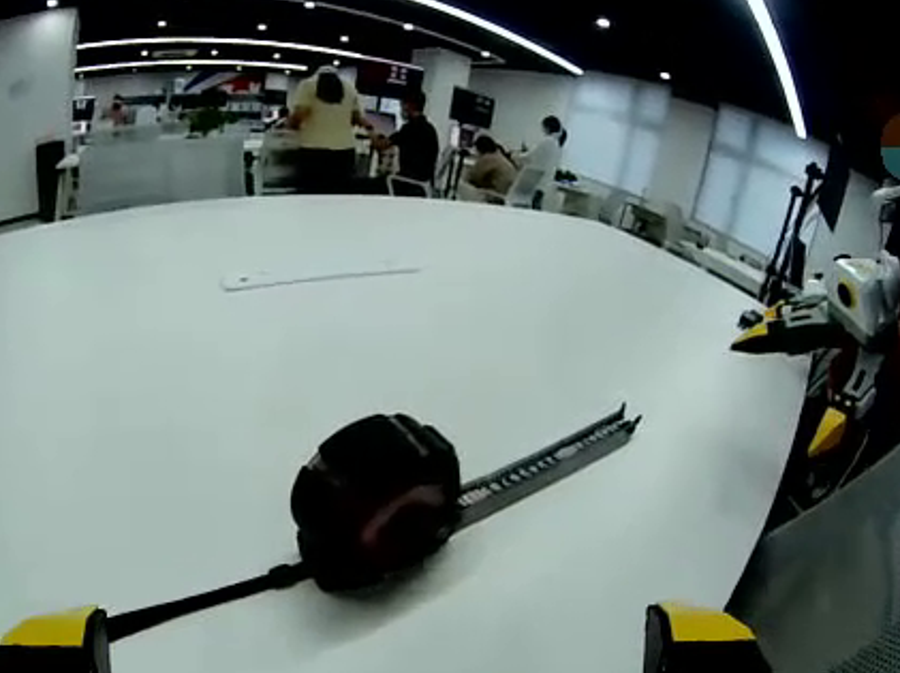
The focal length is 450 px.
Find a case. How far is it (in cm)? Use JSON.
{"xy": [377, 498], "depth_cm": 19.5}
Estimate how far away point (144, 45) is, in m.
4.309
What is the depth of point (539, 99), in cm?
586.5
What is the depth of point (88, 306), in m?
0.439
